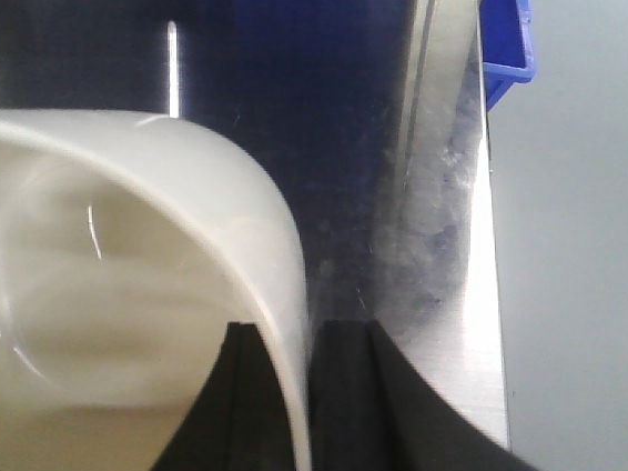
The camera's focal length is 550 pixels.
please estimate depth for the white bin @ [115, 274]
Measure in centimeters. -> 16.4 centimeters.
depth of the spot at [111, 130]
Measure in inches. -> 3.9 inches.
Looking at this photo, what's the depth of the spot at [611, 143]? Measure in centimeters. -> 124.2 centimeters.
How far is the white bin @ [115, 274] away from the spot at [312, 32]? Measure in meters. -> 0.252 meters.
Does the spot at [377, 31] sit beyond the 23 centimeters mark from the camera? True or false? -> True.
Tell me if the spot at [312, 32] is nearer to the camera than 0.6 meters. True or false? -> True.
